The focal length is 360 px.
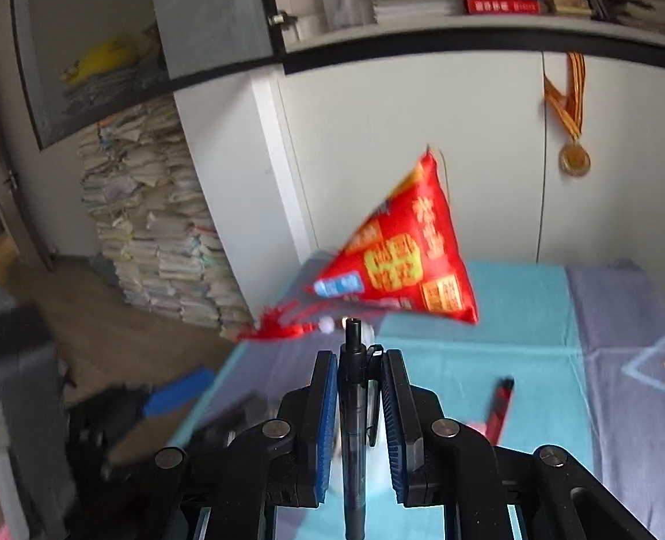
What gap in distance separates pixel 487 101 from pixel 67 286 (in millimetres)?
2615

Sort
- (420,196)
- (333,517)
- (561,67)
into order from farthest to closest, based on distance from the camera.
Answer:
(561,67), (420,196), (333,517)

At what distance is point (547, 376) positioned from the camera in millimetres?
316

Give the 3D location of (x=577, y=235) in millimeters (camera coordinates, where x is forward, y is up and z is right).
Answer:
(597, 72, 497)

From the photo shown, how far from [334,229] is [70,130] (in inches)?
24.11

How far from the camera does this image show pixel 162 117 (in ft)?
2.774

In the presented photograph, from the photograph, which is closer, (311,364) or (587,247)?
(311,364)

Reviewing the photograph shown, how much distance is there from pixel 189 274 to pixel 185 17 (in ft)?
2.868

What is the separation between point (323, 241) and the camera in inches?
34.06

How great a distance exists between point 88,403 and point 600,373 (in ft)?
1.529

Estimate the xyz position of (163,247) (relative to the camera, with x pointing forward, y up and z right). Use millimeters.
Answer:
(1203, 80, -623)

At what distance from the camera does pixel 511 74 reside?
48.8 cm

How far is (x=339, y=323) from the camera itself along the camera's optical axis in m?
0.458

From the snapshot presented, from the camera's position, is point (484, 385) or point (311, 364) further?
point (311, 364)

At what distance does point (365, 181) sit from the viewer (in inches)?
28.55

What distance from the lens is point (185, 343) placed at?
129.6 centimetres

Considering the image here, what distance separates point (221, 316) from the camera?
1.258 metres
